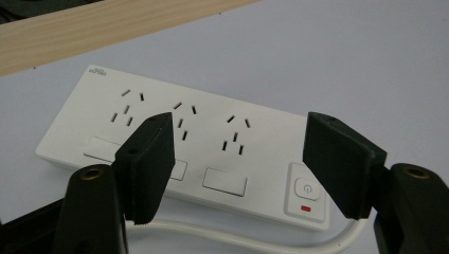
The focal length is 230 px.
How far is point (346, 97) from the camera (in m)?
0.229
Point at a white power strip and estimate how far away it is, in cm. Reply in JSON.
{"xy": [240, 173], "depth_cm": 16.6}
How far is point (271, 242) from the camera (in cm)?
16.4
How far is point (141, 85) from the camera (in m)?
0.191
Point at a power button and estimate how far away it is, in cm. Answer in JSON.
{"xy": [307, 188], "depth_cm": 16.3}
